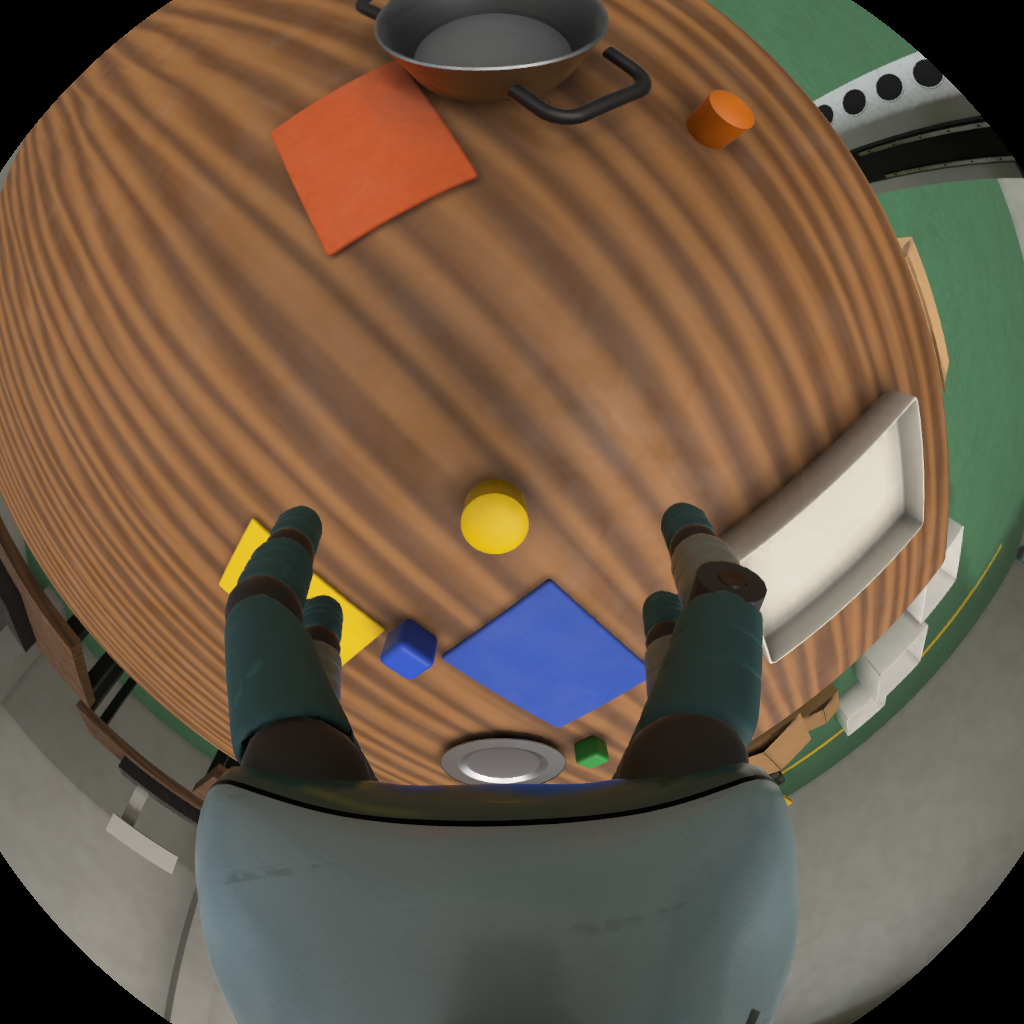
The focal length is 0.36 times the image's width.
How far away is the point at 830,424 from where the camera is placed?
0.214m

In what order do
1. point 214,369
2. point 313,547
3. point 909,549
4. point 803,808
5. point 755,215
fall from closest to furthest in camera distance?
1. point 313,547
2. point 755,215
3. point 214,369
4. point 909,549
5. point 803,808

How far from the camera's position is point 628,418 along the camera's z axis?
0.216 meters

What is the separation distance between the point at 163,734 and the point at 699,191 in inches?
176.14

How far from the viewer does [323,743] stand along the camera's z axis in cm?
3.7

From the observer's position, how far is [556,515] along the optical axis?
0.243 m

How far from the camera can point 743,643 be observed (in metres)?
0.053

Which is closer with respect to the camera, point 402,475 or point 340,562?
point 402,475

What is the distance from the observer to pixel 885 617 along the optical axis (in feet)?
1.057

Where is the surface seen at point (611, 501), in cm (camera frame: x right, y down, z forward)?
(6.6, -0.7, 23.9)

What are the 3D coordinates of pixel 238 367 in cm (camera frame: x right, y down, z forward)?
(-18.7, -9.9, 19.1)

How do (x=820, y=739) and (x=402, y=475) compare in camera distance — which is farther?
(x=820, y=739)

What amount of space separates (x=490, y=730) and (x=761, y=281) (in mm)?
465

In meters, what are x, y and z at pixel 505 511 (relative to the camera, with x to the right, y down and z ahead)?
(-0.004, 0.000, 0.210)

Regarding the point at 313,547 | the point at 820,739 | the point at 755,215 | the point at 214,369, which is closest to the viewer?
the point at 313,547

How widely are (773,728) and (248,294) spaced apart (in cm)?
200.9

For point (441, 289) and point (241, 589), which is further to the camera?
point (441, 289)

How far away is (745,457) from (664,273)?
13.7cm

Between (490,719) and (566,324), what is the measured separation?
0.356 m

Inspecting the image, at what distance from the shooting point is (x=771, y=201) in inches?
5.71

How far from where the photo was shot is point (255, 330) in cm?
18.2

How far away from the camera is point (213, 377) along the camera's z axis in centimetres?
19.2

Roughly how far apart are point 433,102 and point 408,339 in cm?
16.8
